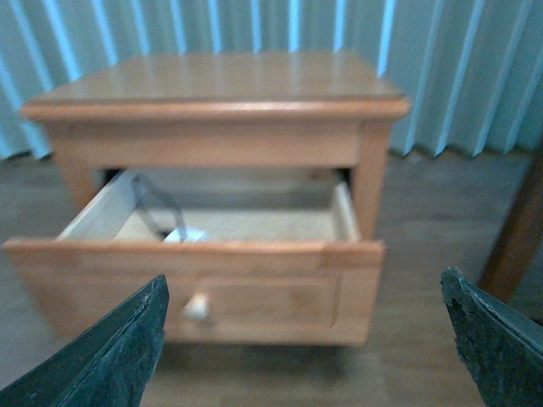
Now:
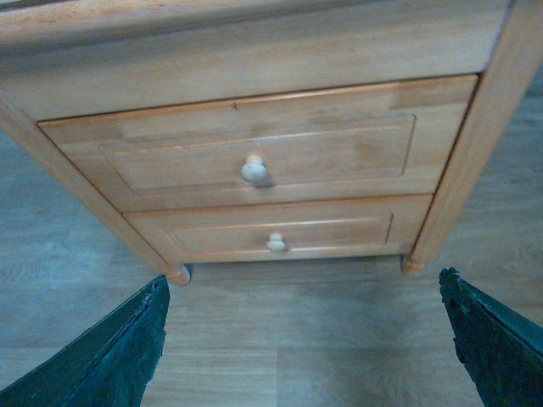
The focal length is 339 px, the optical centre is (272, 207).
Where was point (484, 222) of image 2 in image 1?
[402, 304]
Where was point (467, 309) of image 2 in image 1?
on the gripper
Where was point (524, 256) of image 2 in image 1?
[432, 330]
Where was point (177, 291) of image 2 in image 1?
hidden
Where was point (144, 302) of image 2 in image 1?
on the gripper
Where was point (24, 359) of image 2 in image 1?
out of view
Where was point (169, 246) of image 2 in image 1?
hidden
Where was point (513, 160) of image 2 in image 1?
[425, 261]
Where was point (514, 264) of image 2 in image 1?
[424, 336]
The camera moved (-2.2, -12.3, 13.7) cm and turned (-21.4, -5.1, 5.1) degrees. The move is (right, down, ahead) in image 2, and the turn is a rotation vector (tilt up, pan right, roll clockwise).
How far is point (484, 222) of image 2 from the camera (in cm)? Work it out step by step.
Same point in image 1: (402, 304)
Lens distortion: small
Corrected for the turn = (402, 304) rotated by (21.4, 5.1, -5.1) degrees = (436, 163)
Disparity in y = 163 − 222 = -59 px
Pixels from centre = 163 − 207 = -44 px
Depth = (focal length × move down − pixels from centre × move ahead) / disparity = (339 × (-12.3) − (-44) × 13.7) / (-59) = (-4169.7 − (-602.8)) / (-59) = -3566.9 / (-59) = 60.5 cm
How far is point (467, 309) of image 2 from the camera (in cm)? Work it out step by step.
Same point in image 1: it moves with the camera, so can't triangulate
Estimated depth ≈ 8.7 cm
